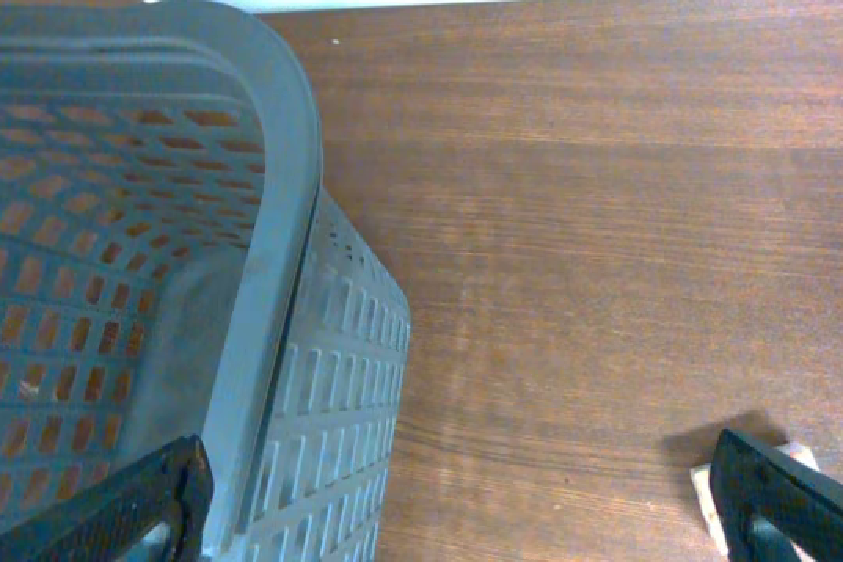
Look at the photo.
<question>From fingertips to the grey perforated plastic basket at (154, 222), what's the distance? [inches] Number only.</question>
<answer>15.1</answer>
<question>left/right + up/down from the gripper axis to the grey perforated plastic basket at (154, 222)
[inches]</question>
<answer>9.3 to the left; 2.3 down</answer>
